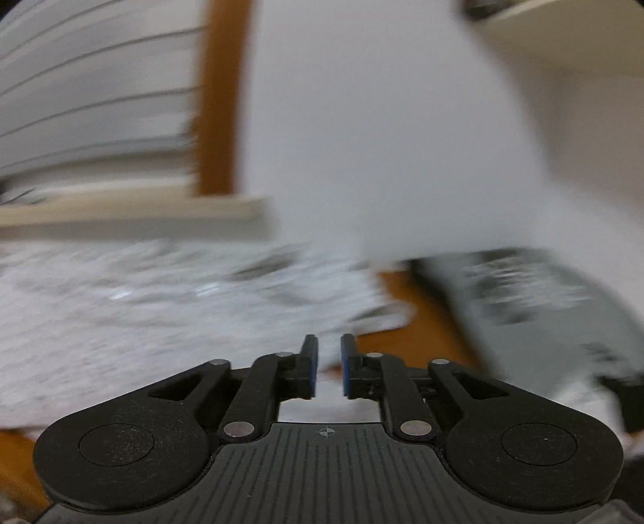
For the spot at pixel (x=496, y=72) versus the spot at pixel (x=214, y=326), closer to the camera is the spot at pixel (x=214, y=326).
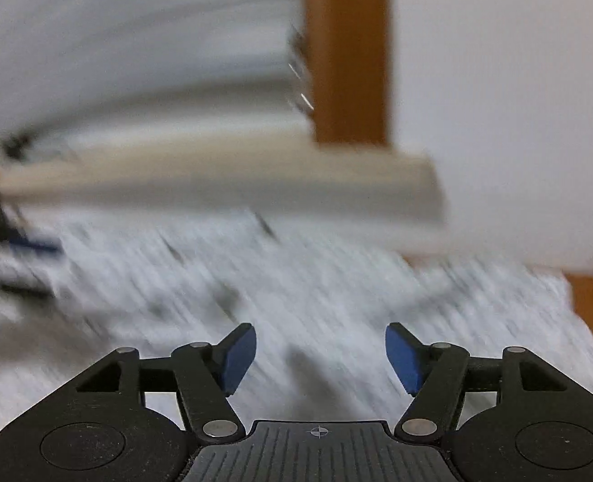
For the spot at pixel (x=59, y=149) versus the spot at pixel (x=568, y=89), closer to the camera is the spot at pixel (x=568, y=89).
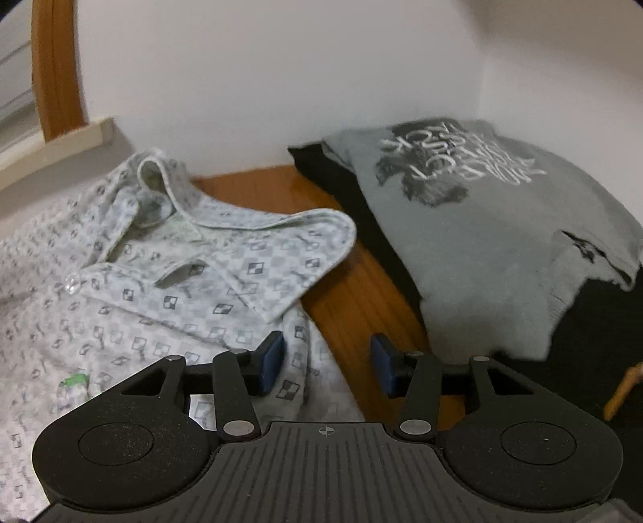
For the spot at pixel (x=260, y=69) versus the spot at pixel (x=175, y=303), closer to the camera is the spot at pixel (x=175, y=303).
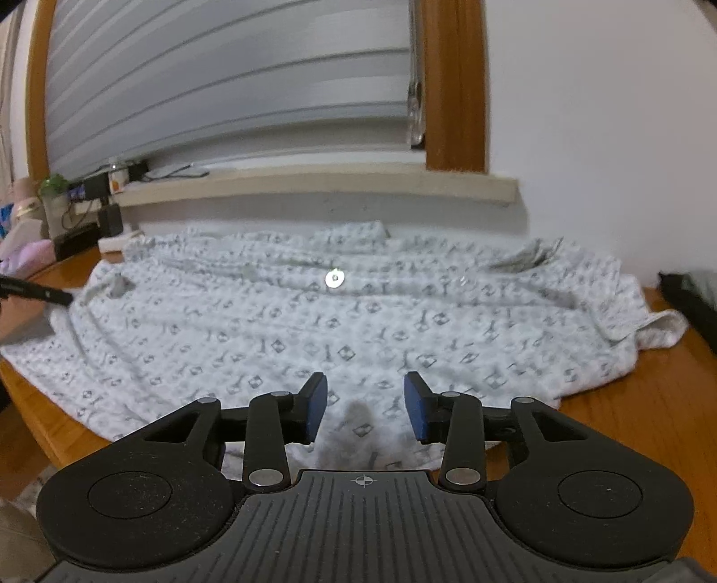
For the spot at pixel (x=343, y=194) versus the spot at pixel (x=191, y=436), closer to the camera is the spot at pixel (x=191, y=436).
